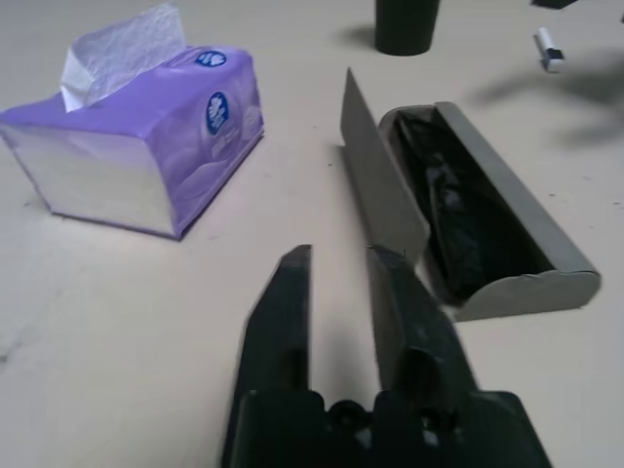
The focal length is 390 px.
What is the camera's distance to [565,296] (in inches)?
6.25

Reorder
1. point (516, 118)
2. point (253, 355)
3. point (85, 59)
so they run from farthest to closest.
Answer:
point (516, 118) → point (85, 59) → point (253, 355)

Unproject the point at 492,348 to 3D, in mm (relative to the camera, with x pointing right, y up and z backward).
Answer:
(75, -47, -155)

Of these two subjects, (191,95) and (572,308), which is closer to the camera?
(572,308)

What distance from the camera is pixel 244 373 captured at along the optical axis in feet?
0.238

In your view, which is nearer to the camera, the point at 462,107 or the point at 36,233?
the point at 36,233

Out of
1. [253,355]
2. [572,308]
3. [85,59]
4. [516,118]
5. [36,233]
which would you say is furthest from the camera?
[516,118]

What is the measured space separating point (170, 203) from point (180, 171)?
18 millimetres

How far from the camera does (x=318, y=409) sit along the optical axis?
0.060m

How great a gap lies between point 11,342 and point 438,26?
525mm

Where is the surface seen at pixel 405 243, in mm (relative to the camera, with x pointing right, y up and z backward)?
(37, -3, -149)

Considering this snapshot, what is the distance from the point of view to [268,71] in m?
0.394

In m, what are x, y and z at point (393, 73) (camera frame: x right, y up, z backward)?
(0.081, 0.158, -0.372)

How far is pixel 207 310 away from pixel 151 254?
54mm

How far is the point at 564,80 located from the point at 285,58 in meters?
0.275

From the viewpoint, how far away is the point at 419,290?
0.321ft

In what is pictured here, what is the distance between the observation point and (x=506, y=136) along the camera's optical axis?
27.4cm

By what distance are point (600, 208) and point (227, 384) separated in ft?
0.716

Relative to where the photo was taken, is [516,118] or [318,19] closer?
[516,118]

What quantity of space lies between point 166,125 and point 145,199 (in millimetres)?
40

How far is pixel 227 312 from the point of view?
0.176 meters

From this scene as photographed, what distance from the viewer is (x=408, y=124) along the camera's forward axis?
0.792 feet

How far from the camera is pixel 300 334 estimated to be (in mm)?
81
